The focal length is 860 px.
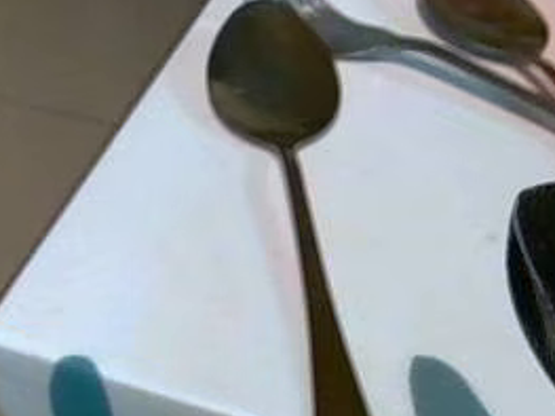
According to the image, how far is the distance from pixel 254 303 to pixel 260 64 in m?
0.089

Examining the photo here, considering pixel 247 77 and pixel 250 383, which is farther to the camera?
pixel 247 77

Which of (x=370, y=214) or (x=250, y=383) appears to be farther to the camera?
(x=370, y=214)

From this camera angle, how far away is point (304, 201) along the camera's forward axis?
0.231 metres

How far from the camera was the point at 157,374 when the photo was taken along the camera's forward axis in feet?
0.627

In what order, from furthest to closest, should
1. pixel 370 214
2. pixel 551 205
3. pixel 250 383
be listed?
pixel 370 214 > pixel 250 383 > pixel 551 205

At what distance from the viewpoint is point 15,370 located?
196 millimetres

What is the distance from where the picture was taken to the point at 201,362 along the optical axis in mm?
194

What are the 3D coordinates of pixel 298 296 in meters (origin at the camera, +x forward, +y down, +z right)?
(0.210, 0.021, 0.005)

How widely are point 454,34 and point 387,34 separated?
0.023 m

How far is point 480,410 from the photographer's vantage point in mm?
190

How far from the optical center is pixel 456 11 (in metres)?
0.306

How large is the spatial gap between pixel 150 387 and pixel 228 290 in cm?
3.3

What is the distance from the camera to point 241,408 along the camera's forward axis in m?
0.186

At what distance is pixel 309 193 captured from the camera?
0.238m

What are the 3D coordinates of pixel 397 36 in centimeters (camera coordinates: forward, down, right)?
(29.5, -5.8, 4.0)

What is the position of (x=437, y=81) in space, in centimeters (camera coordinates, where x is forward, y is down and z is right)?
(28.3, -4.1, 5.1)

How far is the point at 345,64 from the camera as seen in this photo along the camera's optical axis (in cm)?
28.8

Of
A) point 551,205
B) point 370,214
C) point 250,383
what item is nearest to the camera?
point 551,205

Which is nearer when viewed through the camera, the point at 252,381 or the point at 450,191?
the point at 252,381

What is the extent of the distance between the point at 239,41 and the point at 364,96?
4.3 cm
